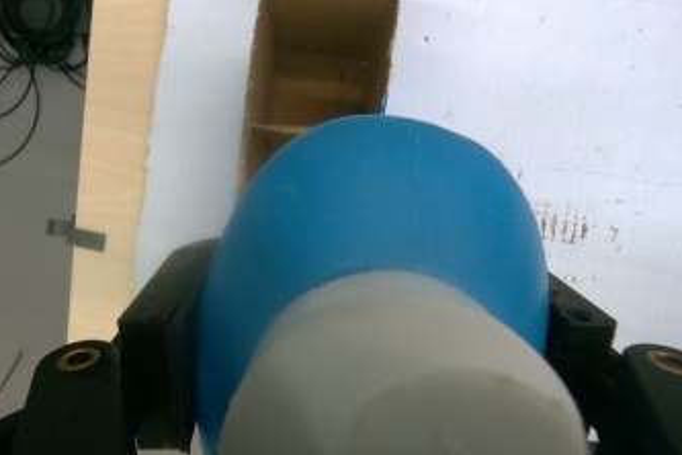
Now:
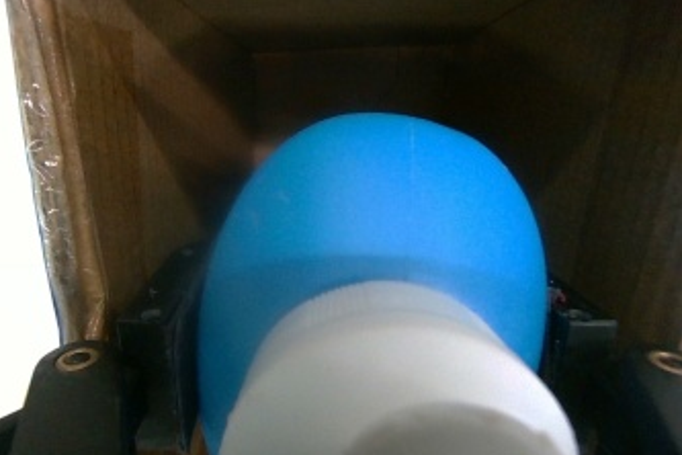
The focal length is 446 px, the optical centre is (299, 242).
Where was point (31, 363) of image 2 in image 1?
[132, 286]
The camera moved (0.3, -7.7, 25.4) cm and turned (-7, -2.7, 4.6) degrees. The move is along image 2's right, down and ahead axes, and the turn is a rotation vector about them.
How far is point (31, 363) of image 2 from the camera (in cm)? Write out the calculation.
Match in image 1: (132, 286)
Lens distortion: small
Corrected for the turn = (132, 286) rotated by (7, 2.7, -4.6) degrees = (158, 243)
Parallax in x = 158 - 31 = 127 px
Pixels from centre = 158 - 299 = -141 px
Depth = (focal length × move right - pixels from centre × move ahead) / parallax = (446 × 0.3 - (-141) × 25.4) / 127 = (133.8 - (-3581.4)) / 127 = 3715.2 / 127 = 29.3 cm
